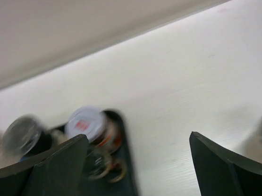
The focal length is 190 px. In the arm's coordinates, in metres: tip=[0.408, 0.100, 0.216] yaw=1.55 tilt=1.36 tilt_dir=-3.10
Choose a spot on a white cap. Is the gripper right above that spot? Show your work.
White cap: pixel (84, 123)
Going straight down, the gripper lands at: (172, 175)
Offset right in the image ~ -0.116 m
Offset up in the image ~ 0.069 m
Image right, in the arm's axes = (cos(yaw), sin(yaw)) = (cos(1.55), sin(1.55)) = (0.021, 1.000)
Image up, in the arm's axes = (-sin(yaw), cos(yaw)) = (-1.000, 0.021)
Move = offset right * image right + offset up * image up = -0.116 * (0.021, 1.000) + 0.069 * (-1.000, 0.021) = (-0.071, -0.115) m
Target = tip + move = (0.408, 0.100) + (-0.071, -0.115) = (0.337, -0.015) m
Length of the move = sqrt((-0.071)**2 + (-0.115)**2) = 0.135 m
Lined up (within 0.02 m)? 0.135 >= 0.02, so no
